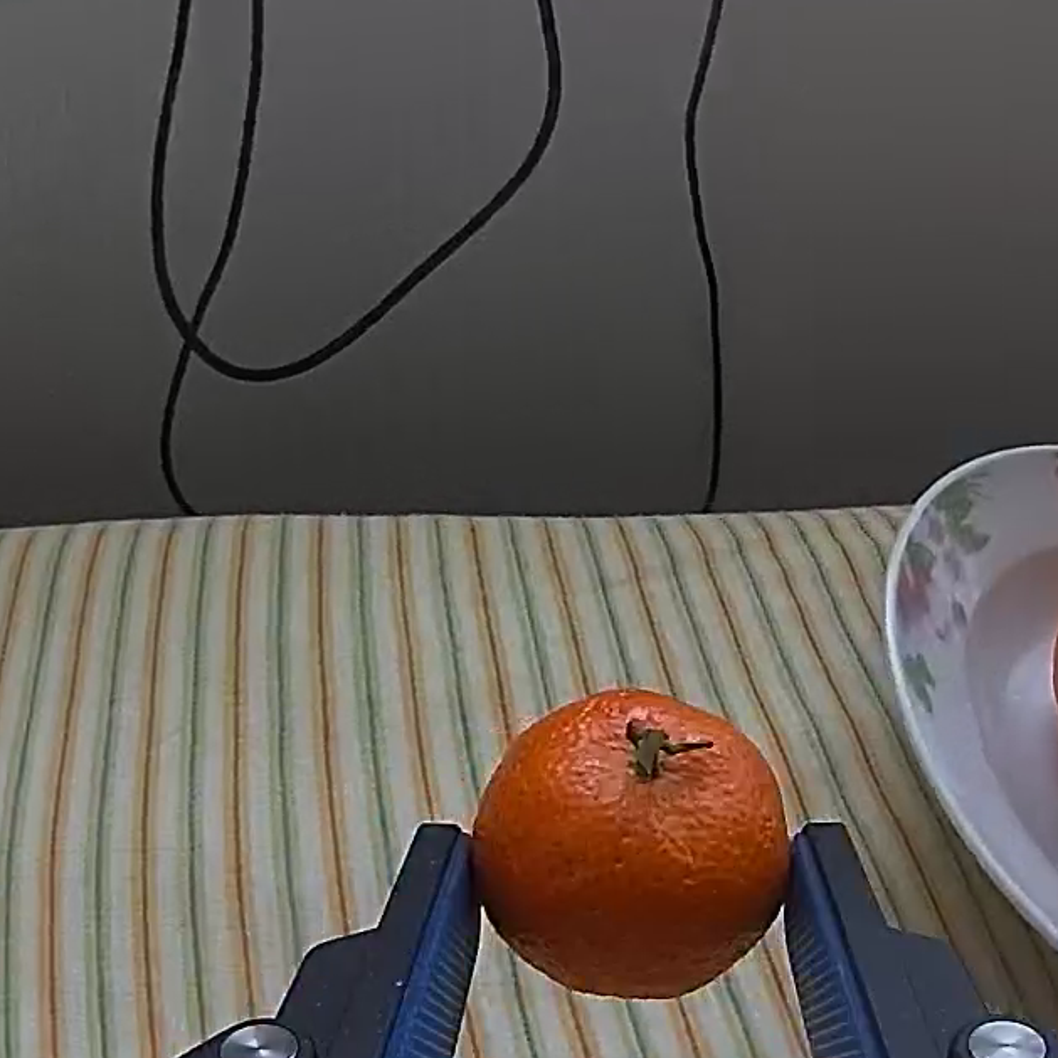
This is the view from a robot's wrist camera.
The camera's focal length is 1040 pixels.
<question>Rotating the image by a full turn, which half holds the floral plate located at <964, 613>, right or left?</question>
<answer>Right</answer>
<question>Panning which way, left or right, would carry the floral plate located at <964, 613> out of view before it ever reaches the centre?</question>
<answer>Left</answer>
